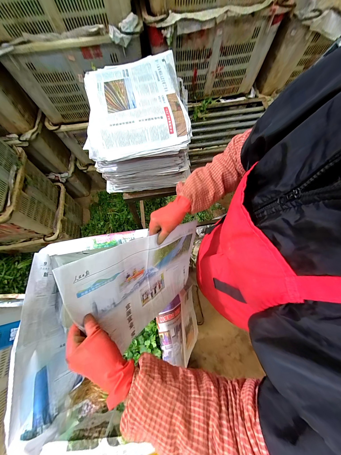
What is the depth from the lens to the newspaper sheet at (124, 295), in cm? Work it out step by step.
Opposite edges: (53, 276), (196, 224)
Real size parallel to the image plane: about 41.0 cm
Size in the image = sqrt((196 - 53)^2 + (276 - 224)^2) = 152 px
Focal length: about 160 px
Depth = focal length * real size / size in the image = 160 * 41.0 / 152 = 43.2 cm
